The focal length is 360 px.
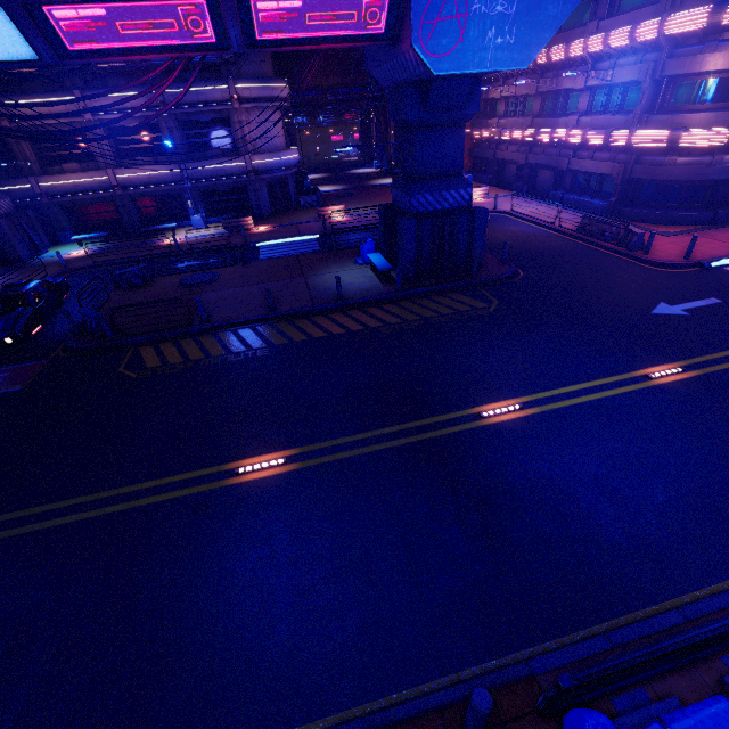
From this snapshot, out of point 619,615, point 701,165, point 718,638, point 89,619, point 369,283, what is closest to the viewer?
point 718,638

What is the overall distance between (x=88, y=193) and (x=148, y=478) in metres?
28.7

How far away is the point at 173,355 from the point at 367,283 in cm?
881

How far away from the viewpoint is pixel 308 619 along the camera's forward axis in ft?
19.4

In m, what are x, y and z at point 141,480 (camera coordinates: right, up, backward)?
(-5.25, -2.72, -8.59)

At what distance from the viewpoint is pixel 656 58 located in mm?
19156

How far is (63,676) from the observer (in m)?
5.54

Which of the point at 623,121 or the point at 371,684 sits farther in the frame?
the point at 623,121

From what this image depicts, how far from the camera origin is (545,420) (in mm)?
9188

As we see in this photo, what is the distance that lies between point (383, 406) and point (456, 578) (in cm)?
472

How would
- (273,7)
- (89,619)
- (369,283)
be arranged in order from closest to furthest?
(89,619) < (273,7) < (369,283)

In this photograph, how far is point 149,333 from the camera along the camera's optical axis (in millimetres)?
14484

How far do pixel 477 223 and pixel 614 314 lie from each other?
6.78 metres

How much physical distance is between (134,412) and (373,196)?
31412mm

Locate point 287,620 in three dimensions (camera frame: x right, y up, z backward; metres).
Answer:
(-1.25, -4.16, -5.93)

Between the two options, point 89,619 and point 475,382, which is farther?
point 475,382

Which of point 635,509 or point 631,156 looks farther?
point 631,156

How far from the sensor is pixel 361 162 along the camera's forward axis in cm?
6297

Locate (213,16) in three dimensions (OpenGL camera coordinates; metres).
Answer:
(-4.09, 9.42, -9.87)

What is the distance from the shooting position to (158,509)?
7.87 metres

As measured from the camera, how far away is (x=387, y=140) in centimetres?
5016

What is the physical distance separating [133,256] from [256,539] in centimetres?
2355

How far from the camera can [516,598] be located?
19.5 feet
